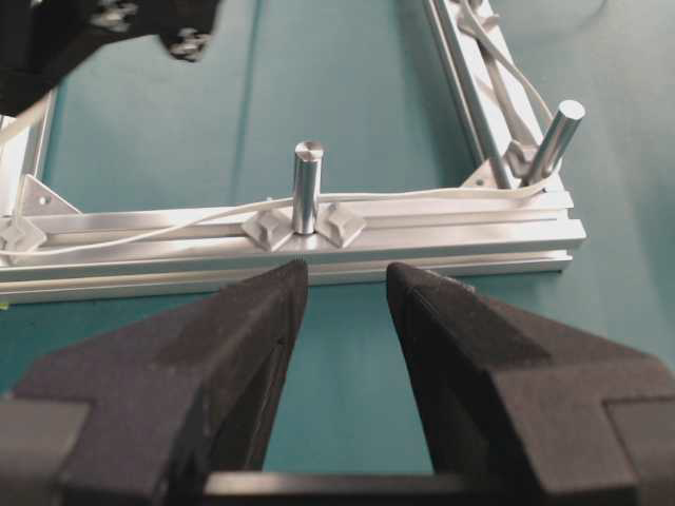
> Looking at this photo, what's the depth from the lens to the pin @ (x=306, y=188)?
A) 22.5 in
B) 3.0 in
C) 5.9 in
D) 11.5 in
D
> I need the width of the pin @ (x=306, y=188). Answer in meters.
0.012 m
